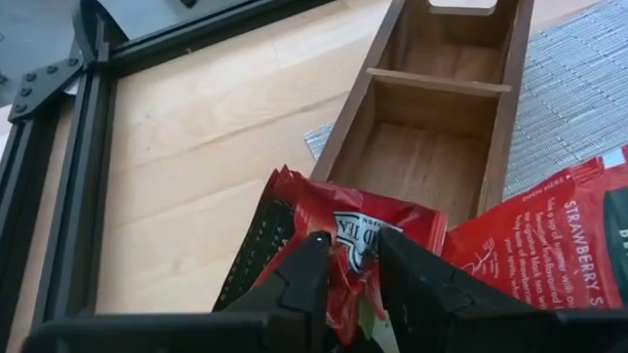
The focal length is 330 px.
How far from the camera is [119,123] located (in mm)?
273

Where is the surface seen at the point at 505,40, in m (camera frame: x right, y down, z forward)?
(0.117, -0.083, 0.200)

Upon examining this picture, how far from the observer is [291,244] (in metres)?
0.104

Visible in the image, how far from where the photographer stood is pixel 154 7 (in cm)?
215.0

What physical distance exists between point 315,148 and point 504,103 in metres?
0.110

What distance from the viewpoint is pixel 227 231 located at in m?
0.198

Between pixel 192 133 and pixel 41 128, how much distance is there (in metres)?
0.128

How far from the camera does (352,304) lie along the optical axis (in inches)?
3.66

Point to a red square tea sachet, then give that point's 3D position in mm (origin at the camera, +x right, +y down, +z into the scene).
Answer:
[342,238], at (9, 19, 100)

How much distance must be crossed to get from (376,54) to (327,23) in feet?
0.396

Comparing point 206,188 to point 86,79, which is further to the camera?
point 86,79

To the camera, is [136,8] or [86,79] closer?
[86,79]

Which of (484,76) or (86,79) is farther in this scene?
(86,79)

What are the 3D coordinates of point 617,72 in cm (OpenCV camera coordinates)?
(18.2, -6.3, 19.5)

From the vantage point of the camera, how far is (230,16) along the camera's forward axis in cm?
28.9

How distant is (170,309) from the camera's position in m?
0.181

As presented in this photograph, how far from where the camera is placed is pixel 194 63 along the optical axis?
292mm

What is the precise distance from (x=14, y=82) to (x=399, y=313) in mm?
2666
